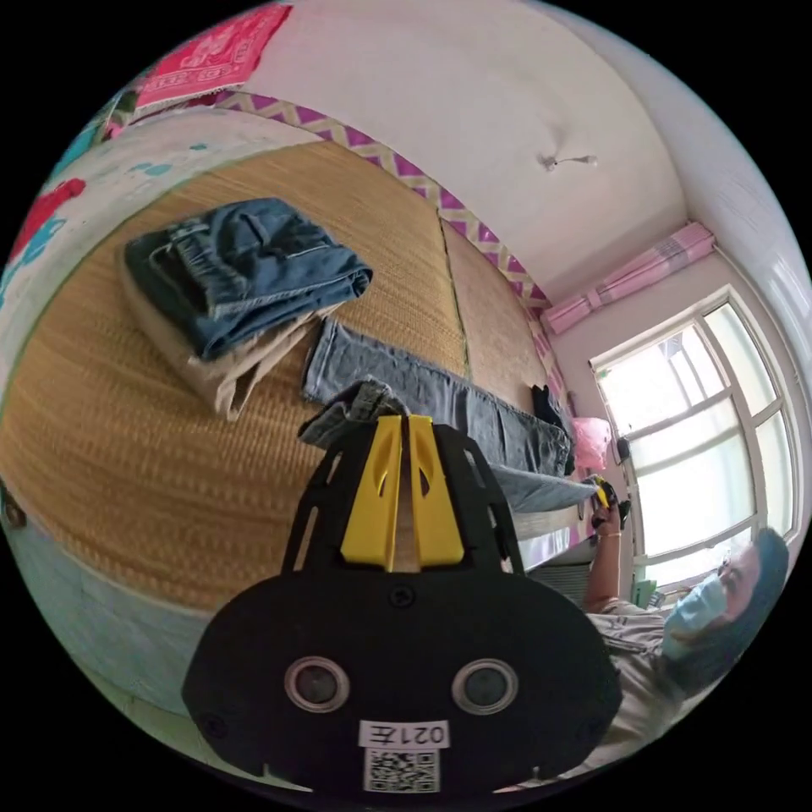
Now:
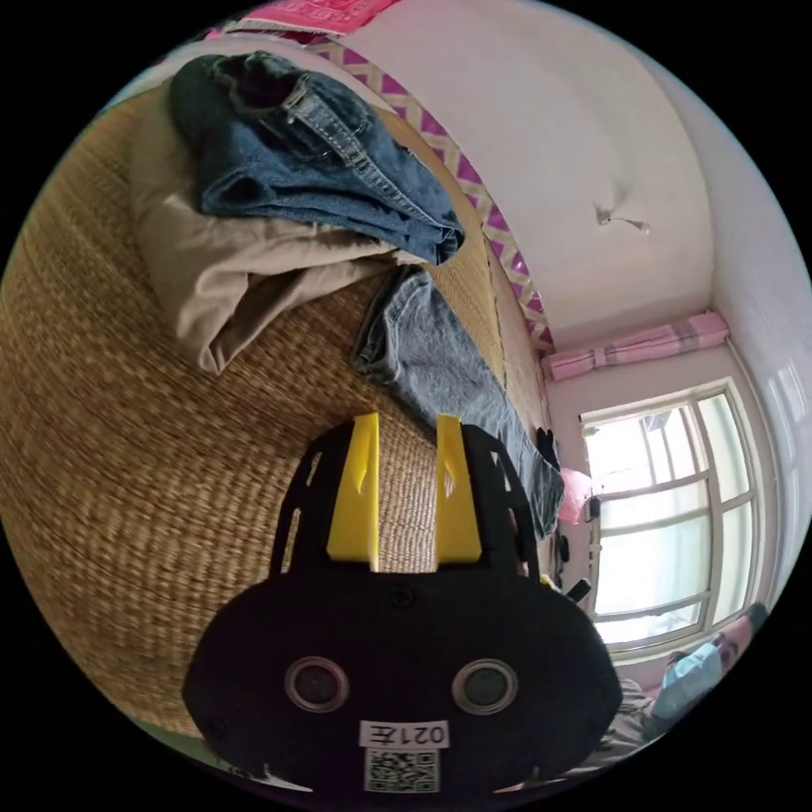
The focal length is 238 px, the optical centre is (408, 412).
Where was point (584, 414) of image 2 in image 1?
[592, 358]
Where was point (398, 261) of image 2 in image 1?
[321, 315]
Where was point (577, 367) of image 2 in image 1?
[574, 314]
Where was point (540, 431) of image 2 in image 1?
[535, 392]
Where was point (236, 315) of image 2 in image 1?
[236, 395]
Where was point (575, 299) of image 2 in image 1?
[552, 249]
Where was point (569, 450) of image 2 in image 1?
[586, 398]
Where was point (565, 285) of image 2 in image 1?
[537, 239]
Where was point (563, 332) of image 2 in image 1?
[552, 284]
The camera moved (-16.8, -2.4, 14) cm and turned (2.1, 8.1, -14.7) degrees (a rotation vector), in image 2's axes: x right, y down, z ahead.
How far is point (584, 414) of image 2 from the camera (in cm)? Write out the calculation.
In image 1: (592, 358)
Lens distortion: too large to triangulate
Depth by eye: about 199.2 cm
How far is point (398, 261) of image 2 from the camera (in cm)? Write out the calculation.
In image 1: (321, 315)
Lens distortion: too large to triangulate
Depth by eye: about 28.9 cm
